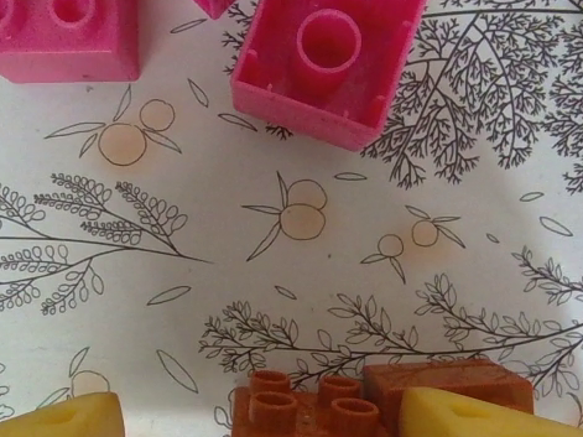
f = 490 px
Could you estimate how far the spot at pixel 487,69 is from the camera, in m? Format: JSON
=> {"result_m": 0.125}
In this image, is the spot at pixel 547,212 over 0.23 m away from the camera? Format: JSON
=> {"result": false}
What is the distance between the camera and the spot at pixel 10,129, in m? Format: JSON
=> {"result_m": 0.114}
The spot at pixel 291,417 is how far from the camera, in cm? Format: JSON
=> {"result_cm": 9.1}
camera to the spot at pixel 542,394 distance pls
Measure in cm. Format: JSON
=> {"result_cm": 12.3}
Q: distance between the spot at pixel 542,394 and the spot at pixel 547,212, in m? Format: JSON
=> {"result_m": 0.045}
